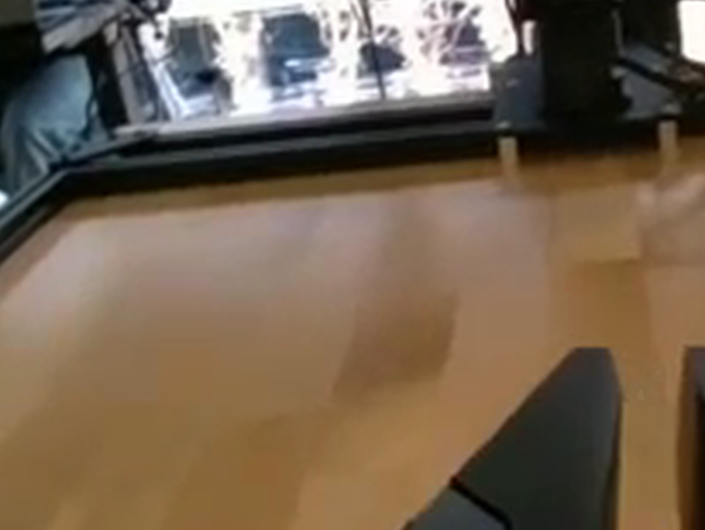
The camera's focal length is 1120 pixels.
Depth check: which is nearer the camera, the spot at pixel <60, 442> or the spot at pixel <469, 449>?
the spot at pixel <469, 449>
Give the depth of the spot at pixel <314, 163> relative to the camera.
78.1 centimetres
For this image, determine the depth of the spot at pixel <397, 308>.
56.7 centimetres
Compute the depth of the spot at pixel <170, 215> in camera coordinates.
75.3 centimetres
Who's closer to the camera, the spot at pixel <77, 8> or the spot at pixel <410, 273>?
the spot at pixel <410, 273>
